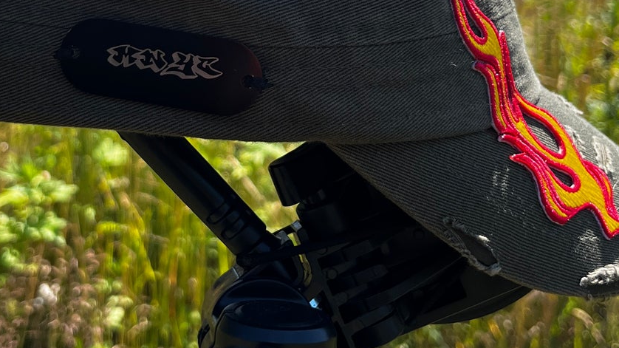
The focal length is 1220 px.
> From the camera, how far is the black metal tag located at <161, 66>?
Measured from the camera, the black metal tag located at <161, 66> is 35.8 cm away.
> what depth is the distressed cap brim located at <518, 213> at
Relative to the camera, the distressed cap brim located at <518, 213> sits at a depth of 36.9 cm.
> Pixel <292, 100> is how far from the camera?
From where the picture was taken, pixel <292, 100> is about 35.6 cm away.
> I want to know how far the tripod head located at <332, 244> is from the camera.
Measured from the camera, the tripod head located at <332, 244> is 38.0 cm away.
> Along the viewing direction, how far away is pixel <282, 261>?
In this image, the depth of pixel <282, 261> is roughly 38.7 cm.
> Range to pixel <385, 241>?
Looking through the camera, pixel <385, 241> is about 38.2 cm away.
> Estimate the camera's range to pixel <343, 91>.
The photo places pixel <343, 91> at a depth of 36.1 cm.
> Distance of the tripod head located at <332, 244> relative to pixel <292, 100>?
The straight-line distance between pixel <292, 100> and the tripod head located at <332, 244> is 5.4 cm.
